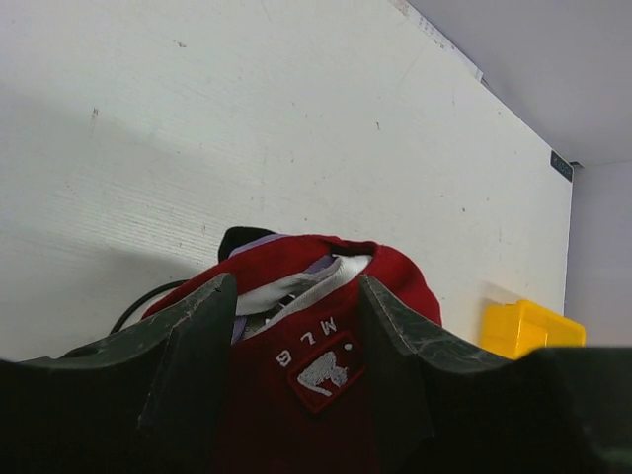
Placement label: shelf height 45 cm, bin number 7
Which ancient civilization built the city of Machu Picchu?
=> The Inca
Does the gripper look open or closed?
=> The gripper looks open, with a gap between its two dark fingers.
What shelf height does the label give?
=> 45 cm
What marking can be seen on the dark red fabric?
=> It has the letters MLB and a patch with a pale animal figure on it.
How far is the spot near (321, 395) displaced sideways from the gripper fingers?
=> 10mm right
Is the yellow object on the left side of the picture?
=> No, the yellow object is on the right side.
